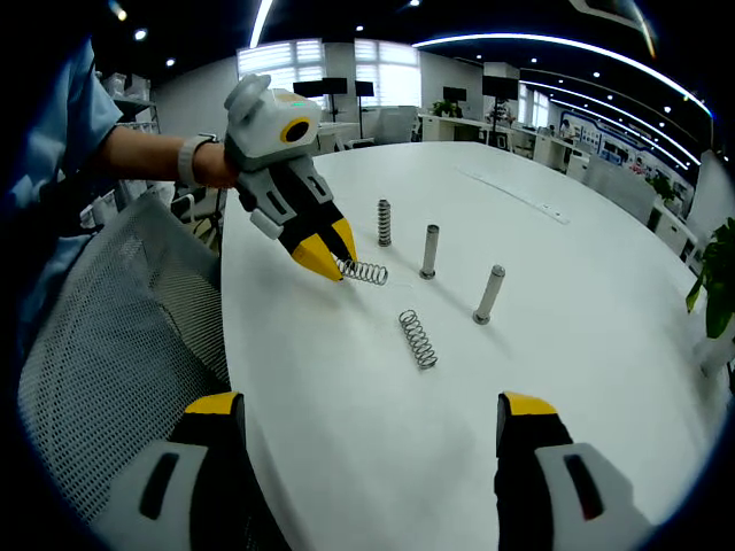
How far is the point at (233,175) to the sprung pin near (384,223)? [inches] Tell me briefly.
Roughly 7.1 inches.
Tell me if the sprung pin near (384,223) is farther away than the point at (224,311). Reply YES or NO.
YES.
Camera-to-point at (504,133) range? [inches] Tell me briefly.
114.6 inches or so.
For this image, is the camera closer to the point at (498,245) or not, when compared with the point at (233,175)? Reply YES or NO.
NO.
